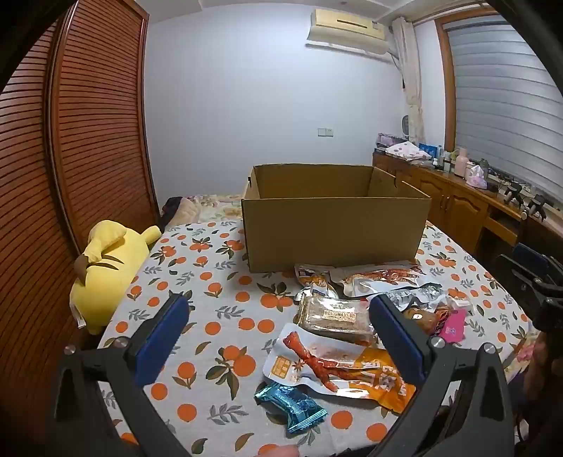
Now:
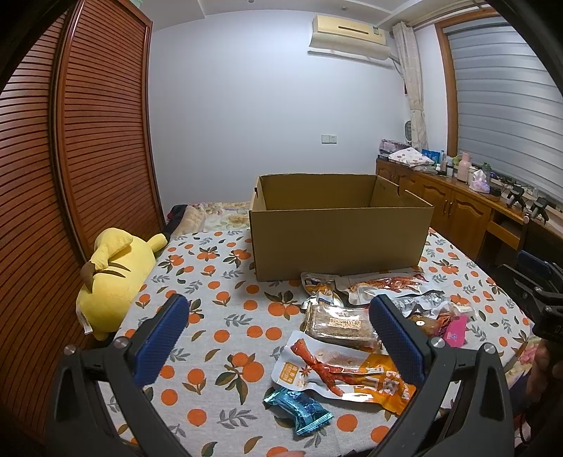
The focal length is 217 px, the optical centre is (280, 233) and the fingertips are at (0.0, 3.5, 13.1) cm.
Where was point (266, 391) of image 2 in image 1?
[258, 386]
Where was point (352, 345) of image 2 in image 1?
[347, 338]
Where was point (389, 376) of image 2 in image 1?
[385, 371]
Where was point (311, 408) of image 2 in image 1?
[304, 404]
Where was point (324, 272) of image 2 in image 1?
[318, 263]
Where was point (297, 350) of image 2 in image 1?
[289, 343]
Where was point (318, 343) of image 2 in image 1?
[312, 336]
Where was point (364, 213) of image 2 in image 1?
[360, 204]
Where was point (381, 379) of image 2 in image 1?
[377, 374]
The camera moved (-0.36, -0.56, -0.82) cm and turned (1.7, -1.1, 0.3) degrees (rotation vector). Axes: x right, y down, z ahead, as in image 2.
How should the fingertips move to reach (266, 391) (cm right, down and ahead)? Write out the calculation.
Same point in image 1: (258, 386)
Lens distortion: too large to triangulate
Depth by eye ≈ 18.0 cm
Right of the camera ≈ -1.4 cm
Down from the camera ≈ 16.3 cm
From the fingertips = (right, down, depth) - fingertips = (-1.4, 16.3, 18.0) - (0.0, 3.5, 13.1) = (-1.4, 12.8, 4.9) cm
Between the fingers? no
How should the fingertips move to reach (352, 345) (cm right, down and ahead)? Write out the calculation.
Same point in image 1: (347, 338)
Lens distortion: too large to triangulate
Depth by eye ≈ 21.9 cm
Right of the camera ≈ 8.5 cm
Down from the camera ≈ 13.0 cm
From the fingertips = (right, down, depth) - fingertips = (8.5, 13.0, 21.9) - (0.0, 3.5, 13.1) = (8.5, 9.5, 8.8) cm
Between the fingers? no
